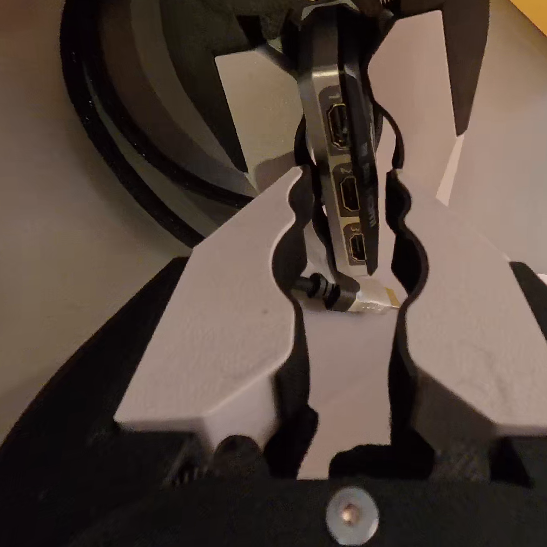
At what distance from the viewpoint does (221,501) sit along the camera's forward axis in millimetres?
57

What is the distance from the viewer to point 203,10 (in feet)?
0.411

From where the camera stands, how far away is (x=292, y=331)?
79 mm

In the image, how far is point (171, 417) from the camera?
0.232ft

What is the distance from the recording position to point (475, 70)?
0.118 metres

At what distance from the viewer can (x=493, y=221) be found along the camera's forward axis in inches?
11.42

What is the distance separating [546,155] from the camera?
315mm

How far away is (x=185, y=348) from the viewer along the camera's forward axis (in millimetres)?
80

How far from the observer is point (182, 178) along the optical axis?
0.204 metres
